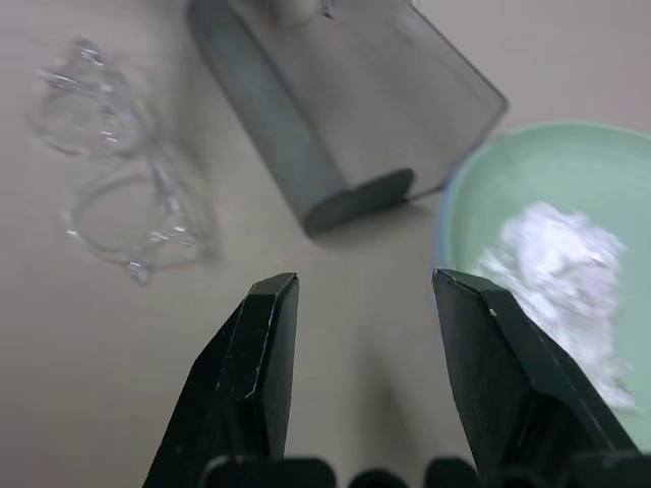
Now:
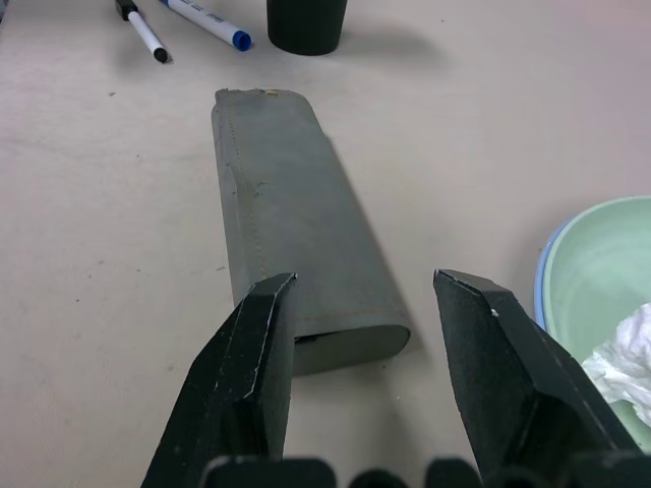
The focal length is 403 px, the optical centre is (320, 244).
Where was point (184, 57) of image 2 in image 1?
out of view
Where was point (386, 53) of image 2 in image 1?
out of view
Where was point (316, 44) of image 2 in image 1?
out of view
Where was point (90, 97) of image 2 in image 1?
out of view
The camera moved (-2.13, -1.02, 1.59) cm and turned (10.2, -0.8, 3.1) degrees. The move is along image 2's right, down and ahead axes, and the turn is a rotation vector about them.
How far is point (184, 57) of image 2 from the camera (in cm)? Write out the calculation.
In image 1: out of view, so can't triangulate
Depth: about 28.7 cm
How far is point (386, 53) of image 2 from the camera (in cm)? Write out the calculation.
In image 1: out of view, so can't triangulate
Depth: about 32.5 cm
